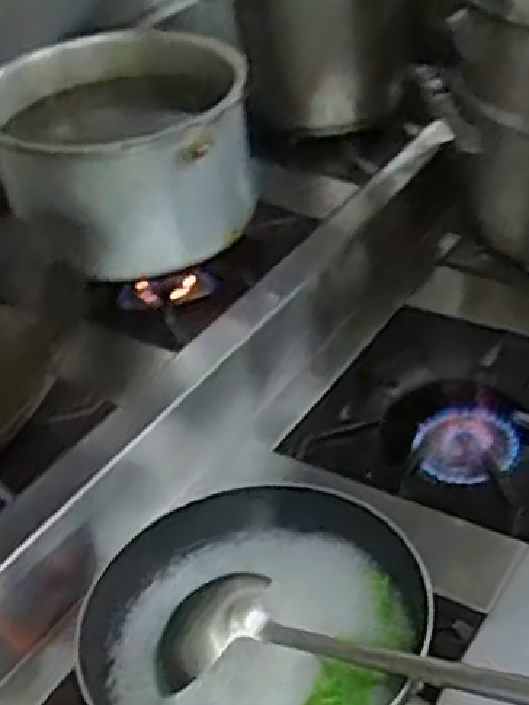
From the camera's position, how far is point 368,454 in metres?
0.993

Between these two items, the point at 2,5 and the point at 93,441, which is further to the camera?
the point at 2,5

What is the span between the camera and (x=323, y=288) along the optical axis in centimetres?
122.3

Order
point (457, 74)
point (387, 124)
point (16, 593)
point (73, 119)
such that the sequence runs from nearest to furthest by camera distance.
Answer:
point (16, 593), point (73, 119), point (457, 74), point (387, 124)

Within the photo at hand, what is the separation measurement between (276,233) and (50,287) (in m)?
0.276

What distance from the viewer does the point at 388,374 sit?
3.494 ft

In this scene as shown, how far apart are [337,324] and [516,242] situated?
0.258 meters

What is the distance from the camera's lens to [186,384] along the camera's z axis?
104.7cm

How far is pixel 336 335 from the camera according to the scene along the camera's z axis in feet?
4.117

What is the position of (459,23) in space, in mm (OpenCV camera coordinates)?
(227, -370, 1102)

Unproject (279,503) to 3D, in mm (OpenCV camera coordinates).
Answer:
(14, 138, 820)

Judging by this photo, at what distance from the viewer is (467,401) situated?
3.555 feet

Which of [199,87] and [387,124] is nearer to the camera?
[199,87]

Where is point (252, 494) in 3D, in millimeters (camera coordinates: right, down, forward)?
(-12, 133, 840)

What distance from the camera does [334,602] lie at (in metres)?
0.780

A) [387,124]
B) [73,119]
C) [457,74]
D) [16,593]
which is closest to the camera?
[16,593]

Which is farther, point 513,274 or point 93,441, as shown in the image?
point 513,274

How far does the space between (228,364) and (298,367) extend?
13.0cm

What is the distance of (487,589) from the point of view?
86.7 centimetres

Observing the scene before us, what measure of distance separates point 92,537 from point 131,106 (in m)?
0.490

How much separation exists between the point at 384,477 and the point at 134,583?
30.9cm

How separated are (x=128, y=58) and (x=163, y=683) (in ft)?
2.325

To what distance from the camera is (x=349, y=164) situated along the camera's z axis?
131.9cm
